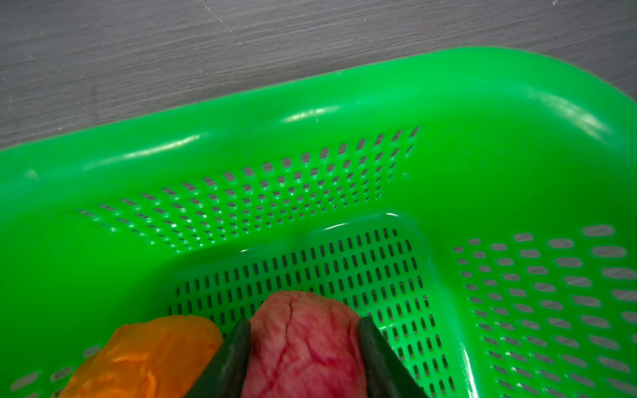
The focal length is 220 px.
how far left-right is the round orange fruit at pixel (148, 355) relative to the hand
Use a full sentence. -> The sideways correction needed to align the end effector with the round orange fruit at pixel (148, 355) is 6.5cm to the left.
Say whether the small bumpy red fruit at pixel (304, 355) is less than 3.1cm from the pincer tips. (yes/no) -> Yes
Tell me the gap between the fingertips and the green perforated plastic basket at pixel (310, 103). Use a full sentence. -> The straight-line distance between the gripper tips and the green perforated plastic basket at pixel (310, 103) is 8.3cm.
